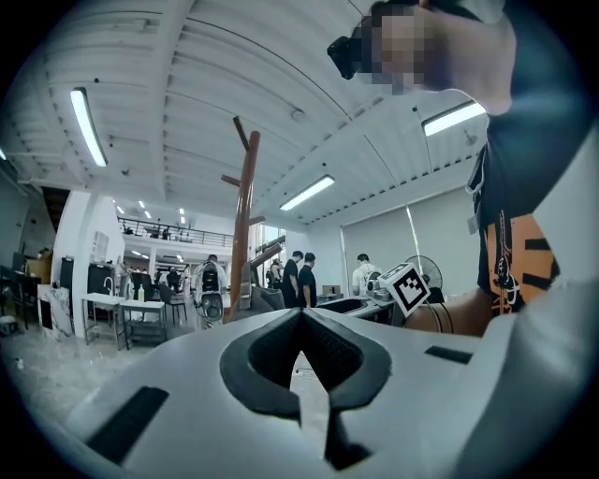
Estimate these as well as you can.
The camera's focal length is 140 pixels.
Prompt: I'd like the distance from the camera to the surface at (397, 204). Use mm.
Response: 2644 mm

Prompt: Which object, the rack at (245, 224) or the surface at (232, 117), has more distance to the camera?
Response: the surface at (232, 117)

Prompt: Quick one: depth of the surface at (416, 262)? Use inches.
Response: 95.4 in

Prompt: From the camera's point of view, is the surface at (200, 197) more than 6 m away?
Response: no

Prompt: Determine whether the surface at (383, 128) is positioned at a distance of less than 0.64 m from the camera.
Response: no

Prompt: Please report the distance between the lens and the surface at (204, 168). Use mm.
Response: 1864 mm

